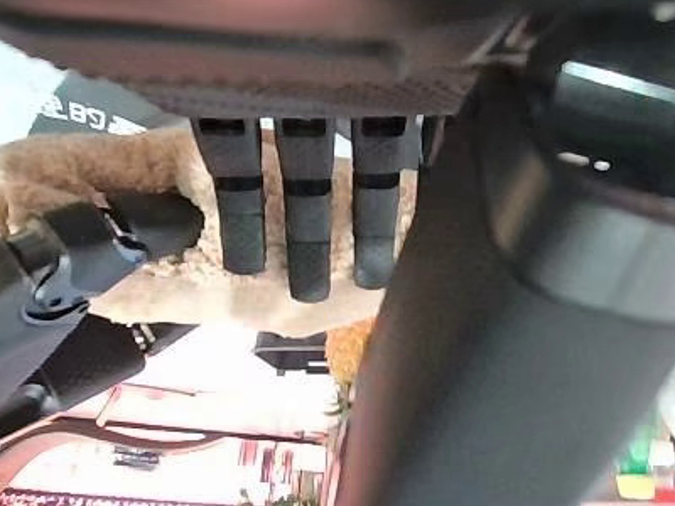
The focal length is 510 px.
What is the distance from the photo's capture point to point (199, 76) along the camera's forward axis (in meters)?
0.074

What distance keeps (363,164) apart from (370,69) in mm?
66

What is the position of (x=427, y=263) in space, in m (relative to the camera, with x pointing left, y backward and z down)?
(-0.012, -0.068, 0.001)

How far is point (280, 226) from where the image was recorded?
19.9 centimetres

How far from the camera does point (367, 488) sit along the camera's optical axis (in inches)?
3.38

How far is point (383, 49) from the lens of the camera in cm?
6.2

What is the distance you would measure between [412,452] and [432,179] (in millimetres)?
40

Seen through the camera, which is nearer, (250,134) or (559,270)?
(559,270)

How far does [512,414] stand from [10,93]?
1.553 feet

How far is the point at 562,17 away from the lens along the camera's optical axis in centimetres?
5.4

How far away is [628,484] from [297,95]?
0.585 meters

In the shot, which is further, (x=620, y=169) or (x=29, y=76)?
(x=29, y=76)

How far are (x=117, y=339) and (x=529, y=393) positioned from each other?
0.726ft

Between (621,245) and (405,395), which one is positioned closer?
(621,245)

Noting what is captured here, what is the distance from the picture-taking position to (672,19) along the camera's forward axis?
52 mm

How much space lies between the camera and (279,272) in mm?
211

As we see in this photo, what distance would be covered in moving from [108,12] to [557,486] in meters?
0.084

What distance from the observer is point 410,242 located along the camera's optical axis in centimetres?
7.3

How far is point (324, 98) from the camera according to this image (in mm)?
85

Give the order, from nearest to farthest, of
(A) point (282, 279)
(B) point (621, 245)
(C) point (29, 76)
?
(B) point (621, 245), (A) point (282, 279), (C) point (29, 76)

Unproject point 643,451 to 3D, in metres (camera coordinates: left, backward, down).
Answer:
(-0.309, -0.515, 0.200)

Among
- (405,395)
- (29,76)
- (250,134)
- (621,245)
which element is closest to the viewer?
(621,245)

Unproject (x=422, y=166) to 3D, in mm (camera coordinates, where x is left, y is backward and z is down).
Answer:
(-24, -141, -24)
